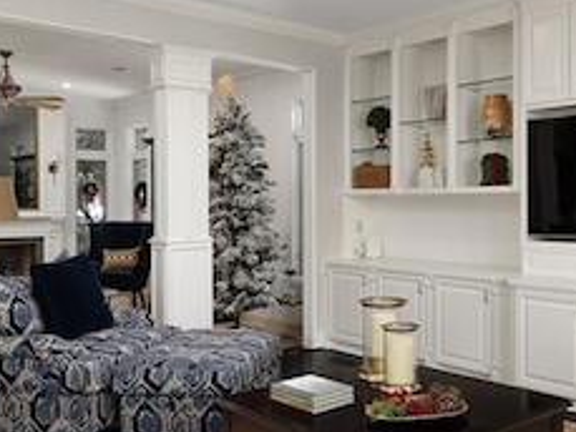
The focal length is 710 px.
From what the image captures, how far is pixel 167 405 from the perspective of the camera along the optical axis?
3.65 m

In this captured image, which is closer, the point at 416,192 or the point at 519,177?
the point at 519,177

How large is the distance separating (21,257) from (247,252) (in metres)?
3.79

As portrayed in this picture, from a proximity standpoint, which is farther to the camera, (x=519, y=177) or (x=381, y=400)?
(x=519, y=177)

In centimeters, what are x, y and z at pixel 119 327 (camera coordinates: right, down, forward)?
(-100, 69, 452)

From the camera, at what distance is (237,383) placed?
3.66m

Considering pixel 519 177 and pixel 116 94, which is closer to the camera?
pixel 519 177

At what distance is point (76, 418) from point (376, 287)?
102 inches

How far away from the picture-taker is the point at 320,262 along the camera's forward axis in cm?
609

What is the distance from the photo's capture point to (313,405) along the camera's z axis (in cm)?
267

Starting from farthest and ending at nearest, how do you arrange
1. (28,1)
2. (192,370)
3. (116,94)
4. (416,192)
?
(116,94) → (416,192) → (28,1) → (192,370)

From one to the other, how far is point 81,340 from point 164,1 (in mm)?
2439

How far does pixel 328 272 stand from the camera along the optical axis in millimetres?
6027

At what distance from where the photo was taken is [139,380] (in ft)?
12.0

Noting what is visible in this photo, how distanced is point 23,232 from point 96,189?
1214mm

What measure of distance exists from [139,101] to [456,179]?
5707 millimetres

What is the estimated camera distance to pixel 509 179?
4940 mm

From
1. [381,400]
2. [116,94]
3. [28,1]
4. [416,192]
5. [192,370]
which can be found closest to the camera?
[381,400]

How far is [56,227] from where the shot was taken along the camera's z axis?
9634mm

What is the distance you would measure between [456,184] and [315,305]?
1.70 m

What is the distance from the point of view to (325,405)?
8.87 ft

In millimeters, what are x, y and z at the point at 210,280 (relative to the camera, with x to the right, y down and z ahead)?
(-556, 492, 5500)

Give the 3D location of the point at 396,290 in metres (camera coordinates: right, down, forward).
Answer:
(0.85, 0.57, 5.36)
